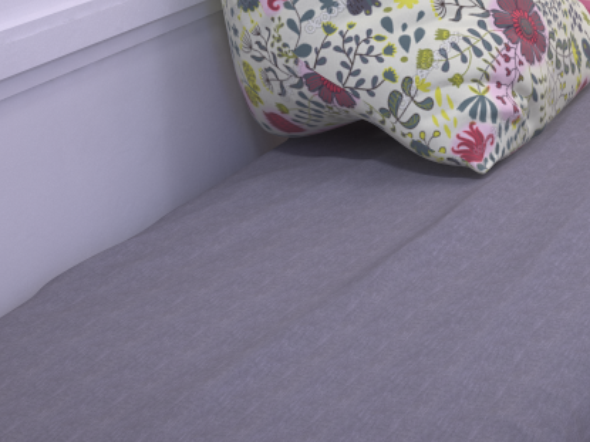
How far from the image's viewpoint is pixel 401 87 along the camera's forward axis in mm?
1648

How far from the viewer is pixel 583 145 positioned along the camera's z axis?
1.70 meters

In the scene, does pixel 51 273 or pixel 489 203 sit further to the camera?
pixel 51 273

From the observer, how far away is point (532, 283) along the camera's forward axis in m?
1.29

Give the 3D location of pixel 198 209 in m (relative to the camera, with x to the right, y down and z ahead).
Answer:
(-0.13, -0.02, 1.69)

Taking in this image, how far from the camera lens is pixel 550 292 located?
127cm

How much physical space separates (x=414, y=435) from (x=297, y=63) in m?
0.77

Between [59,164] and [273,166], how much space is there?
13.7 inches

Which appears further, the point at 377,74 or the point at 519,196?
the point at 377,74

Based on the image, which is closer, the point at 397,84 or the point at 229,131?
the point at 397,84

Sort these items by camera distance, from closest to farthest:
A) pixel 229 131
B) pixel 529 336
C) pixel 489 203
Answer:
pixel 529 336 → pixel 489 203 → pixel 229 131

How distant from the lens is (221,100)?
1942 mm

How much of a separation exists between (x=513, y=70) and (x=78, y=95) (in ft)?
1.89

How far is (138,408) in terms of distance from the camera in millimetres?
1173

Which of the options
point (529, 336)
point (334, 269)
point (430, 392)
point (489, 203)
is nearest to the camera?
point (430, 392)

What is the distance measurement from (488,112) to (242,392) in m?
0.63

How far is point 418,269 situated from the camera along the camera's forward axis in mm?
1365

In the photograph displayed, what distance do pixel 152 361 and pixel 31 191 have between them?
1.31ft

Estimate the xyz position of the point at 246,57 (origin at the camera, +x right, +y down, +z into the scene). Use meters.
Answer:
(-0.07, -0.23, 1.78)

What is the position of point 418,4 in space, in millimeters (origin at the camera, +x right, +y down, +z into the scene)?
(166, -291, 1676)

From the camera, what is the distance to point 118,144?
172 centimetres

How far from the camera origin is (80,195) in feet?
5.43

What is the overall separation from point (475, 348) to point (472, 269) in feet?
0.67
